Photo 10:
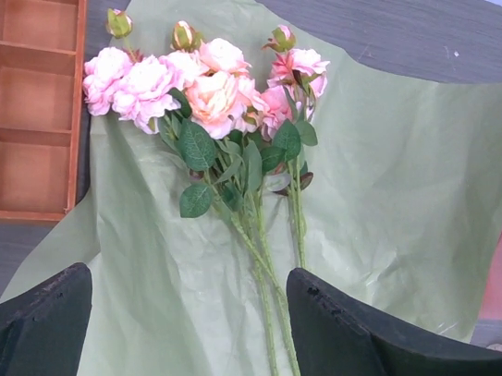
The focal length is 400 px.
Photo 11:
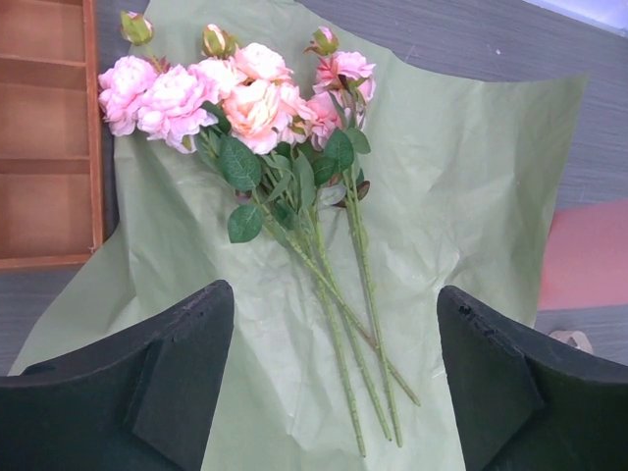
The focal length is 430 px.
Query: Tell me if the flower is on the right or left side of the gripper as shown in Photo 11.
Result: left
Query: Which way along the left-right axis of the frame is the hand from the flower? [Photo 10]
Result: right
